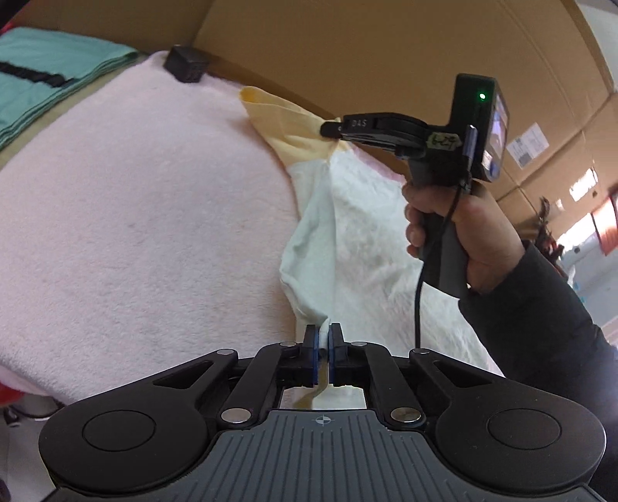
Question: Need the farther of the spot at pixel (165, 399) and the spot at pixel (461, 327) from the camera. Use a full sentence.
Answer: Of the spot at pixel (165, 399) and the spot at pixel (461, 327), the one sitting further away is the spot at pixel (461, 327).

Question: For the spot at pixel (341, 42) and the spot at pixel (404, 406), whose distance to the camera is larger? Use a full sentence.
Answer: In terms of distance to the camera, between the spot at pixel (341, 42) and the spot at pixel (404, 406) the larger belongs to the spot at pixel (341, 42).

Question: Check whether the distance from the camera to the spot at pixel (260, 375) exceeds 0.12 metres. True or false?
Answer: False

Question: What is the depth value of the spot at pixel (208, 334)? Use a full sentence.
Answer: The spot at pixel (208, 334) lies at roughly 0.191 metres from the camera.

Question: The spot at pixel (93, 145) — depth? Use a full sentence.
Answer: From the look of it, the spot at pixel (93, 145) is 0.209 metres from the camera.

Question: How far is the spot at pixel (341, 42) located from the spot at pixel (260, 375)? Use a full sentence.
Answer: The Euclidean distance from the spot at pixel (341, 42) to the spot at pixel (260, 375) measures 0.482 metres.

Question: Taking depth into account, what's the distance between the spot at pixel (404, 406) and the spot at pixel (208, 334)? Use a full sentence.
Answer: As the crow flies, the spot at pixel (404, 406) to the spot at pixel (208, 334) is 0.162 metres.

